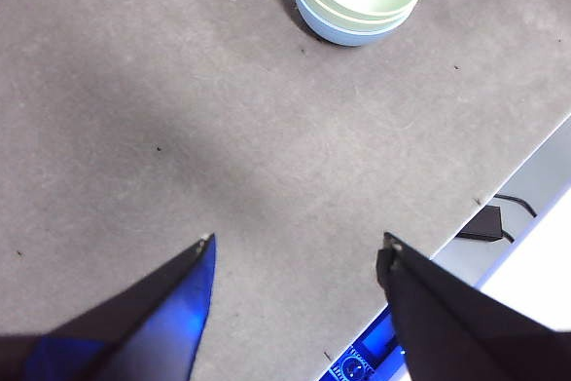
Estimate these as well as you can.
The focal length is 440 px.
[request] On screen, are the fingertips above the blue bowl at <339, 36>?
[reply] no
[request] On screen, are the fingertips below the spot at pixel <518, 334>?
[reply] no
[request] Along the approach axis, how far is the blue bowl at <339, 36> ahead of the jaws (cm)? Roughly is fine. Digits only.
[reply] 38
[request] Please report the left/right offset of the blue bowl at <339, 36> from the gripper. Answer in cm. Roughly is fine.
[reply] right by 5
